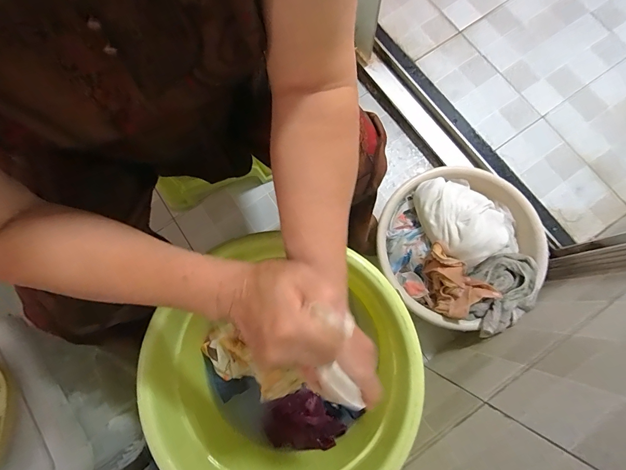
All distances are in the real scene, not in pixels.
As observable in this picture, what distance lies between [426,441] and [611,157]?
0.804m

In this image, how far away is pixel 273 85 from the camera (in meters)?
0.298

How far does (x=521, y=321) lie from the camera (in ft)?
1.953

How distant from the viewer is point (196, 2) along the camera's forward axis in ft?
0.708

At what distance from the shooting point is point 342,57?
27.3 cm

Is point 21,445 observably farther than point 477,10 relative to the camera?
No

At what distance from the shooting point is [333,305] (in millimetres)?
246

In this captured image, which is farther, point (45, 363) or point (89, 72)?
point (45, 363)

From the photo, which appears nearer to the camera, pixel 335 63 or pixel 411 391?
pixel 335 63

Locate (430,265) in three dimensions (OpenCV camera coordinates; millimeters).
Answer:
(223, 58, 625)

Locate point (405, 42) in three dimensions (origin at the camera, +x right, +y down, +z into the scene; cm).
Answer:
(24.6, -51.0, 87.4)

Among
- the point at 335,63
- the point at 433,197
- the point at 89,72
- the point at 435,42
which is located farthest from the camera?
the point at 435,42

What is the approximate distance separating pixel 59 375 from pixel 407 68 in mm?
909

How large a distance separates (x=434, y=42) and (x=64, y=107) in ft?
2.918

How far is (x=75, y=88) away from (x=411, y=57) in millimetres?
826

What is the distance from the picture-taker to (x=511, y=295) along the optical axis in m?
0.595

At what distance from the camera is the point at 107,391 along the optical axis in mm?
497

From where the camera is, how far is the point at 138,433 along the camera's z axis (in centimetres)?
52.1

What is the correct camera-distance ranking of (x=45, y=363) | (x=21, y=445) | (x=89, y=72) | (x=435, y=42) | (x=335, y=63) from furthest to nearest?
1. (x=435, y=42)
2. (x=45, y=363)
3. (x=21, y=445)
4. (x=335, y=63)
5. (x=89, y=72)

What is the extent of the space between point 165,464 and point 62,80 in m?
0.426

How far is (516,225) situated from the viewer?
2.229ft

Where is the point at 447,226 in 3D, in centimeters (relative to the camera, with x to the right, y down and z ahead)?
(25.0, -1.5, 61.4)

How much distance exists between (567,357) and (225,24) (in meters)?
0.526
